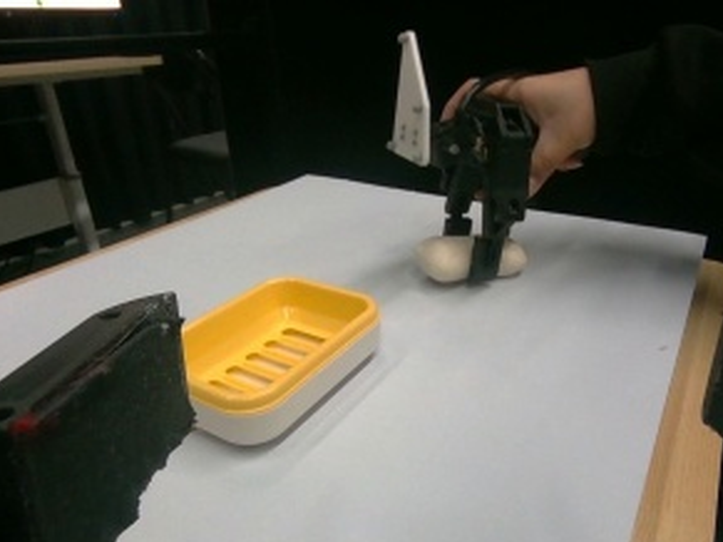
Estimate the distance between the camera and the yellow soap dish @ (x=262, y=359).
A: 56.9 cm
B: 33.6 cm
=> B
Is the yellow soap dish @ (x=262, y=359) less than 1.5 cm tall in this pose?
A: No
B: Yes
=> A
